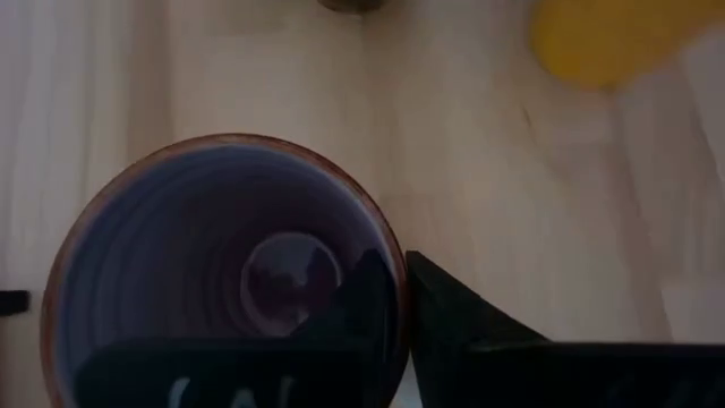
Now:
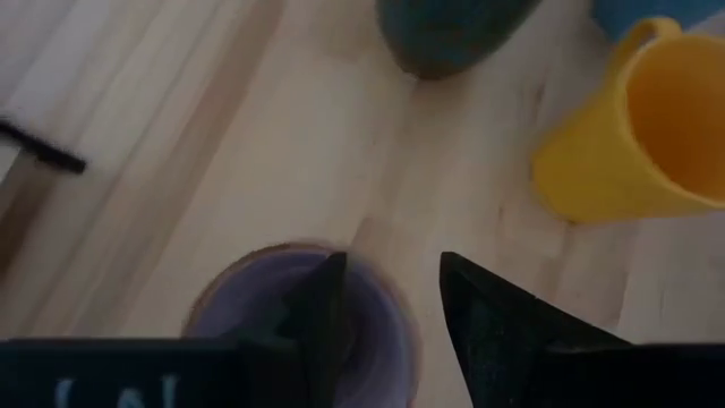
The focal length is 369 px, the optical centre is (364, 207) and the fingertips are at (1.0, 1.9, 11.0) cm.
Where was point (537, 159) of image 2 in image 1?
[539, 42]
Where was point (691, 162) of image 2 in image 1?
out of view
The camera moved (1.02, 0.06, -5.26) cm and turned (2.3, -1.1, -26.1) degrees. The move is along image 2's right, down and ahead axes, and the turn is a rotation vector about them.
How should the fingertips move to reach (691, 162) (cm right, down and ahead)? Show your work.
Same point in image 1: out of view, so can't triangulate
Estimated depth ≈ 20.7 cm
Right of the camera ≈ 18.6 cm
Down from the camera ≈ -2.5 cm
From the fingertips = (right, down, depth) - fingertips = (18.6, -2.5, 20.7) - (1.0, 1.9, 11.0) = (17.6, -4.4, 9.7) cm
Between the fingers? no
